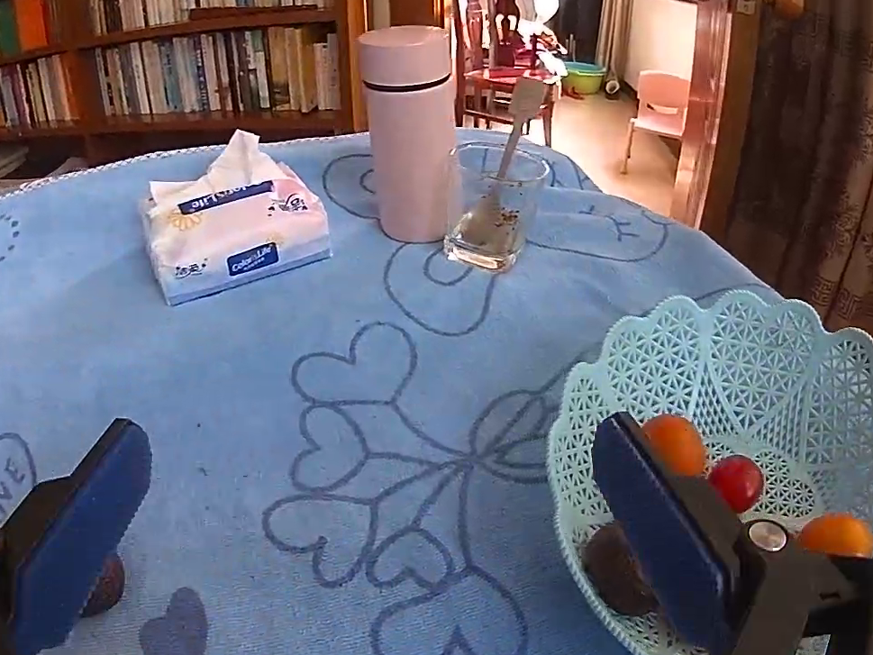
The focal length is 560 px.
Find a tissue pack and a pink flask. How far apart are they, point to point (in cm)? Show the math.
Tissue pack: pixel (243, 223), depth ≈ 37.4 cm
Pink flask: pixel (404, 65), depth ≈ 35.4 cm
Difference in the image plane ≈ 15.2 cm
Depth difference = 37.4 − 35.4 = 2.0 cm
Total distance = √(difference in the image plane² + depth difference²) = √(15.2² + 2.0²) = 15.3 cm
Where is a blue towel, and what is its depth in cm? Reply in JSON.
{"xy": [354, 626], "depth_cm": 18.7}
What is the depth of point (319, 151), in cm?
52.7
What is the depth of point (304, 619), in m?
0.19
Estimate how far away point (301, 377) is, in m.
0.31
